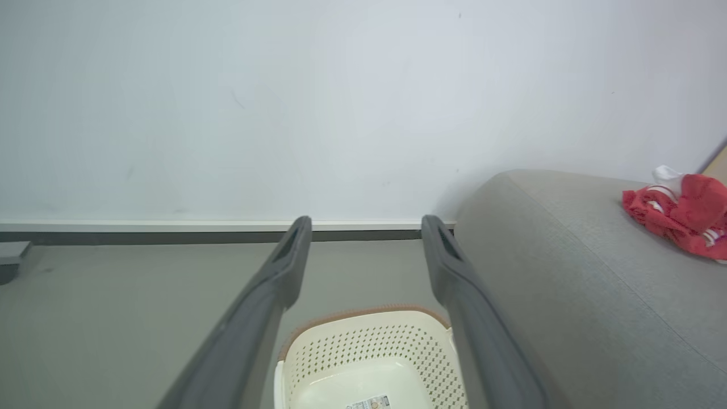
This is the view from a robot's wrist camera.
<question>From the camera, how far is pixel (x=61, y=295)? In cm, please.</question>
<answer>Looking through the camera, pixel (x=61, y=295) is about 47.3 centimeters away.</answer>
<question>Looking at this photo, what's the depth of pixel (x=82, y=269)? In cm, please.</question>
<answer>The depth of pixel (x=82, y=269) is 52.2 centimeters.</answer>
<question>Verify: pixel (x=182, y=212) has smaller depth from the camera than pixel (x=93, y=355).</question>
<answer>no</answer>
